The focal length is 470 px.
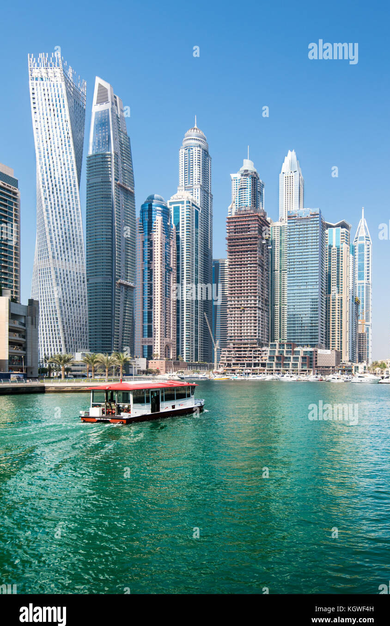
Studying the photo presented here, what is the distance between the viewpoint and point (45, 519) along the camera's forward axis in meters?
25.1

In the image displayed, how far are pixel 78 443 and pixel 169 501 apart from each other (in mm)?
20038

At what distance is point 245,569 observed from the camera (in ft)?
64.0

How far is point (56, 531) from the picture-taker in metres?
23.6

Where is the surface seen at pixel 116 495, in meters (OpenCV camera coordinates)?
(-4.98, 11.65, 29.58)

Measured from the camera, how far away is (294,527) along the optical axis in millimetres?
24550

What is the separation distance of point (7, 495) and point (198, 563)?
1514cm

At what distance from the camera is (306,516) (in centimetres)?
2623

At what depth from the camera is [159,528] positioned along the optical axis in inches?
948

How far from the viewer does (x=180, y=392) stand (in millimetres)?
74837

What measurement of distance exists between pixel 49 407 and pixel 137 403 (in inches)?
902

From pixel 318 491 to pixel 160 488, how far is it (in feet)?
35.0

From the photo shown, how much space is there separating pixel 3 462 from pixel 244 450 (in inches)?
848

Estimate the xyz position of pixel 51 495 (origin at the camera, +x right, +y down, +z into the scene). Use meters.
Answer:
(-9.07, 11.57, 29.40)

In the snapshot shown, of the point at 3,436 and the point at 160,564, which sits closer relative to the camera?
the point at 160,564

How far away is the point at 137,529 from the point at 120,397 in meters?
38.2

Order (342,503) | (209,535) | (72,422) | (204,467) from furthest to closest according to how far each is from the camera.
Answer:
(72,422) → (204,467) → (342,503) → (209,535)

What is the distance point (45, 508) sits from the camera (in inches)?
1063

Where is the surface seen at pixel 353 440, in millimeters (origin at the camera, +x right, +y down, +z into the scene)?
(18079, 14534, 52885)

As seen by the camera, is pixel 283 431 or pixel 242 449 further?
pixel 283 431

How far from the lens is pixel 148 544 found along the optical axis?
2201 cm
